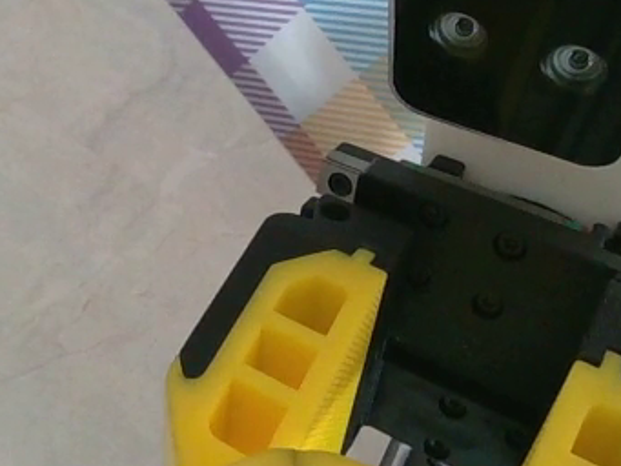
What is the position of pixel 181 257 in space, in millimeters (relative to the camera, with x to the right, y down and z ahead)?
(-97, 18, 534)

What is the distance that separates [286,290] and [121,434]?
0.338m

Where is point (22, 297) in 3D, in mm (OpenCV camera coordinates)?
(-173, 39, 426)

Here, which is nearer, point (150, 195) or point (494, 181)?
point (494, 181)

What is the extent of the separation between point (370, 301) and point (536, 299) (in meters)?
0.037

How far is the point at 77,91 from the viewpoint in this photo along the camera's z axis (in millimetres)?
542

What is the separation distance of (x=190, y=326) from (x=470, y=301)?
1.245ft

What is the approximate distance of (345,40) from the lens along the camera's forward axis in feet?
2.347

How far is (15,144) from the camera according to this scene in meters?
0.476

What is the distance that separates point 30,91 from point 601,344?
1.565 ft

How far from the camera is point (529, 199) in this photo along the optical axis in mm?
162

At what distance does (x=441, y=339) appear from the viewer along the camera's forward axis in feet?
0.514

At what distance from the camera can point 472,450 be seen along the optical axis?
0.534 feet

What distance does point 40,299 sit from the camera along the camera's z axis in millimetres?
434

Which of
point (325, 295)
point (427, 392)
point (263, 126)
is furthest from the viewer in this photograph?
point (263, 126)

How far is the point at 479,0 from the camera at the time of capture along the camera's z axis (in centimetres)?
11.0

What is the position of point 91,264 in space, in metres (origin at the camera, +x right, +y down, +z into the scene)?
(-0.146, 0.021, 0.473)

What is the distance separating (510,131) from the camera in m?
0.131

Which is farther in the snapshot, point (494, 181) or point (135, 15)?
point (135, 15)

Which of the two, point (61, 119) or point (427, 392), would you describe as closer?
point (427, 392)

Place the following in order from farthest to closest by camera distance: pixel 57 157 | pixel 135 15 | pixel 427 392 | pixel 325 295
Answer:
pixel 135 15 → pixel 57 157 → pixel 427 392 → pixel 325 295

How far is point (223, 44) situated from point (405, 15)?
2.233 feet

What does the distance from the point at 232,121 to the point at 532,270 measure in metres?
0.548
